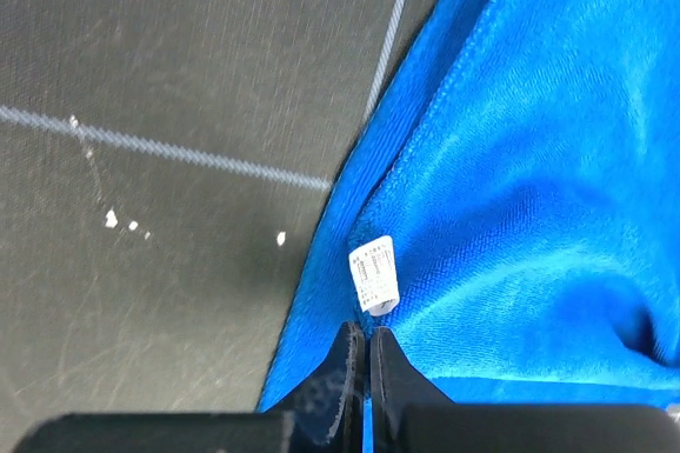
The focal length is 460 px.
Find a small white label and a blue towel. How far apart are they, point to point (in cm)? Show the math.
Small white label: pixel (372, 261), depth ≈ 15.3 cm
Blue towel: pixel (553, 155), depth ≈ 18.6 cm
Gap in the image plane ≈ 8.5 cm
Depth gap = 18.6 - 15.3 = 3.3 cm
Distance = √(gap in the image plane² + depth gap²) = √(8.5² + 3.3²) = 9.1 cm
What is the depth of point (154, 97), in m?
0.12
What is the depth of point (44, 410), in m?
0.14
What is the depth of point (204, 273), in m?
0.15
